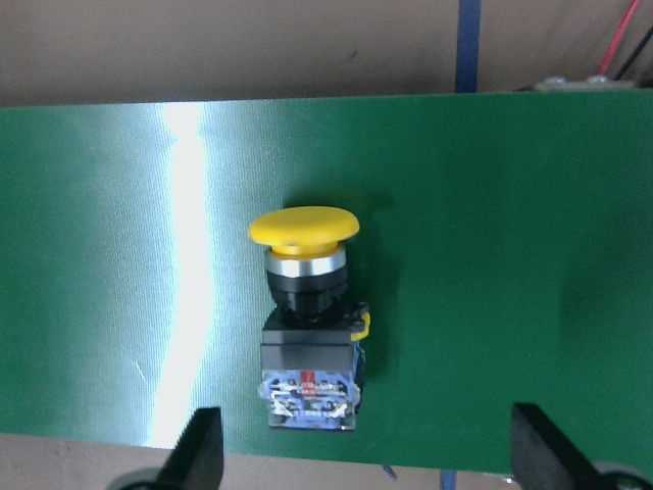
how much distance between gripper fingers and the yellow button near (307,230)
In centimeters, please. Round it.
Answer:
approx. 7 centimeters
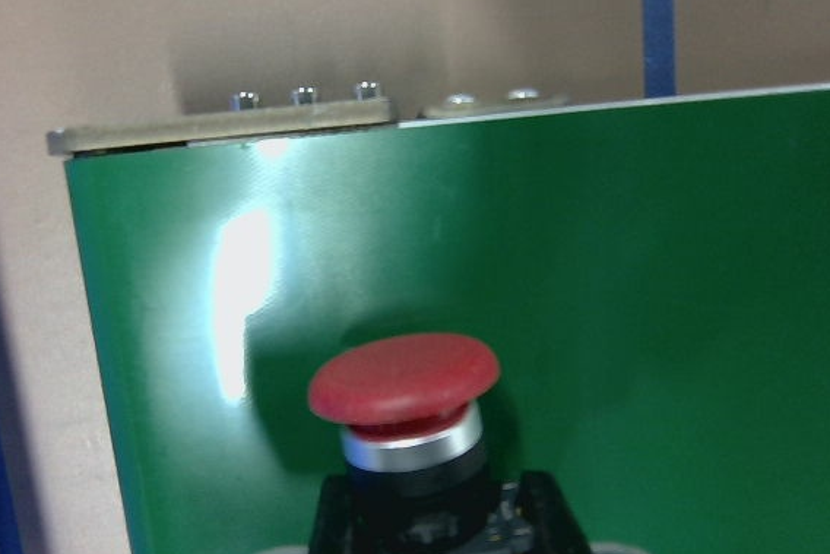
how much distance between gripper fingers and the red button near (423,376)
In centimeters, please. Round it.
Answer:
approx. 4 centimeters
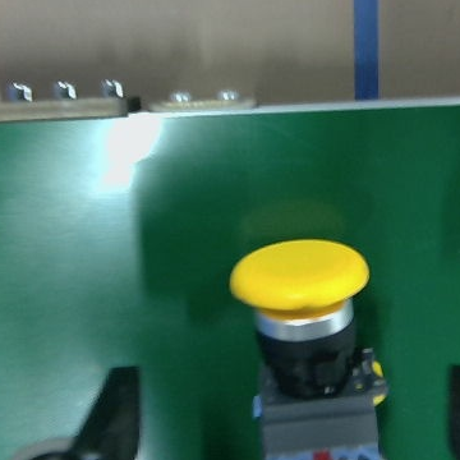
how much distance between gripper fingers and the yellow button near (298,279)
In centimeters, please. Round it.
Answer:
approx. 3 centimeters
